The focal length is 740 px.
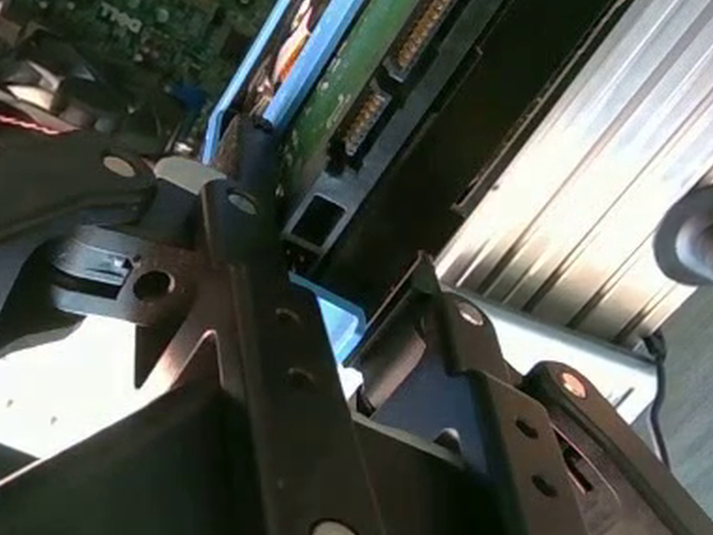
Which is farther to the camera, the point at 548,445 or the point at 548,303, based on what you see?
the point at 548,303

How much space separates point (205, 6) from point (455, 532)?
0.40 m

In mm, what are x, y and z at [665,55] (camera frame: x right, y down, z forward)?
(192, -133, 487)

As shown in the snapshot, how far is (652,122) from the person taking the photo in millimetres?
511

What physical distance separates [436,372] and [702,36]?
17.49 inches

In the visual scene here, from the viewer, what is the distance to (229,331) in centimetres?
9.0

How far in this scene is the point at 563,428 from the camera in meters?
0.12

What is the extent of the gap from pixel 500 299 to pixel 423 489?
0.50m

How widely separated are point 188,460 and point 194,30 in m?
0.40

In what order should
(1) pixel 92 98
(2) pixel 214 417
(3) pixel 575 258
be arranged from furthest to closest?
(3) pixel 575 258
(1) pixel 92 98
(2) pixel 214 417

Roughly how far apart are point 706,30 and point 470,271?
0.21m

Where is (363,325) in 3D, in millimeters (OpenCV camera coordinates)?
(1, 10, 134)

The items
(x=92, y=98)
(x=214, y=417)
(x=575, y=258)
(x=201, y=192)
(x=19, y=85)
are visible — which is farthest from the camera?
(x=575, y=258)

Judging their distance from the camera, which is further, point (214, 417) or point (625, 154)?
point (625, 154)

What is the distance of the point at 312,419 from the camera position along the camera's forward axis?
3.18 inches

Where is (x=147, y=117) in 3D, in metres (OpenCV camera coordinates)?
(-0.112, -0.080, 0.385)

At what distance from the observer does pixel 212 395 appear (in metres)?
0.09

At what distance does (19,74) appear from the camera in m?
0.34

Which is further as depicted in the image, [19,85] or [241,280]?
[19,85]

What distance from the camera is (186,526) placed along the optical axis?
0.225 feet

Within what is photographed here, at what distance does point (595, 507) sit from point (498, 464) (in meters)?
0.03

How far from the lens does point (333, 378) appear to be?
0.292 feet

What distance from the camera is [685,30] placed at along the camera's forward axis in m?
0.48
